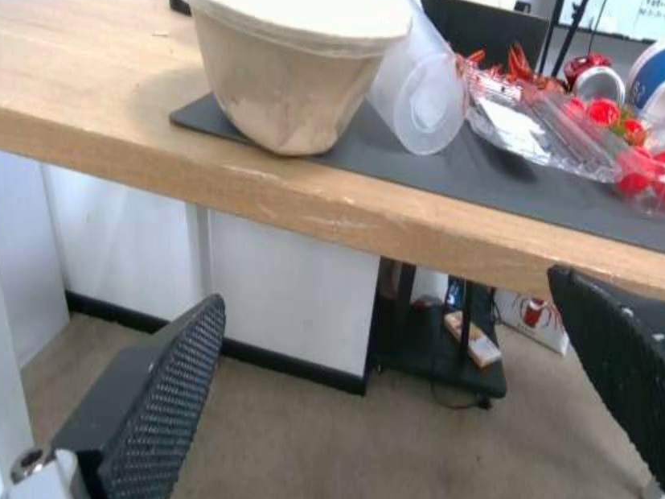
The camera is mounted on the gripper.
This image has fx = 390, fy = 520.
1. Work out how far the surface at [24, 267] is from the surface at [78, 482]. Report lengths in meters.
1.157 meters
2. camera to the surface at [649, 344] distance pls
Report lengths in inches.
2.9 inches
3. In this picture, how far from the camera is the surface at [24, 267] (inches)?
38.7 inches
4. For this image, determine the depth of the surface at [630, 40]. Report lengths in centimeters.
213.9 centimeters
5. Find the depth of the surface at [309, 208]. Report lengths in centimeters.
21.0 centimeters
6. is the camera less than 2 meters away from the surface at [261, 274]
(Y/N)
Y
